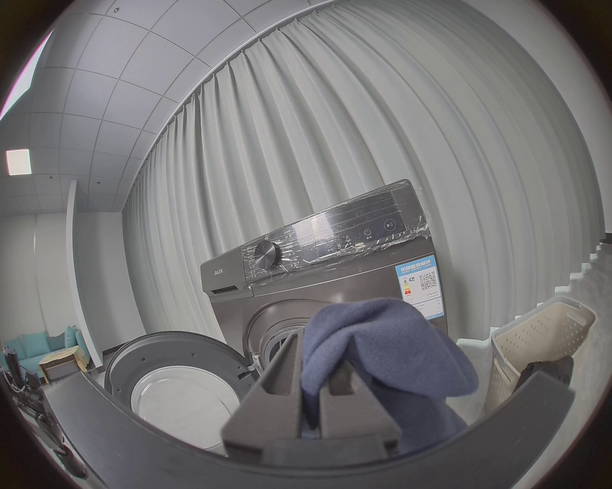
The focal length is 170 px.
From the look of it, the surface at (306, 206) is 89.9 cm from the camera.
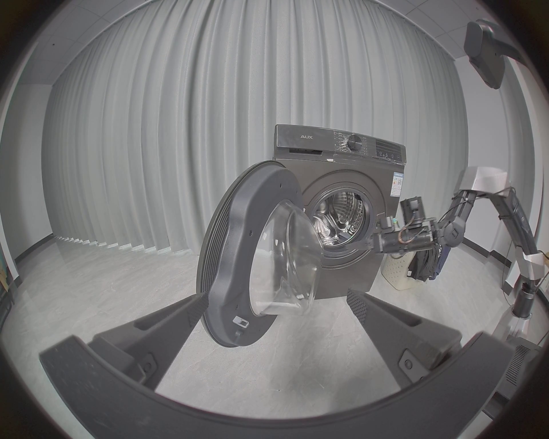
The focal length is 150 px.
From the look of it, the surface at (172, 196) is 102.5 cm from the camera.
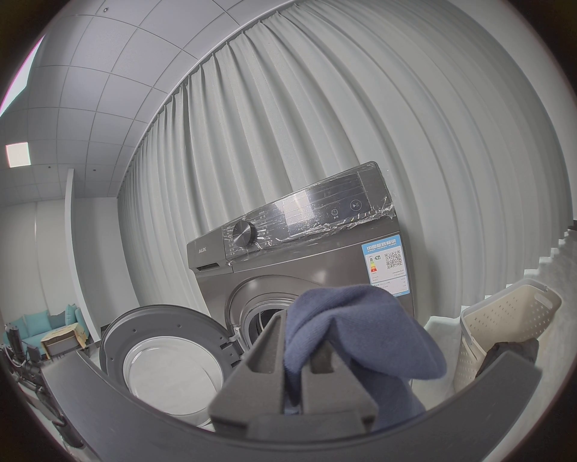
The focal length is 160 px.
From the look of it, the surface at (169, 324) is 31.9 cm from the camera.
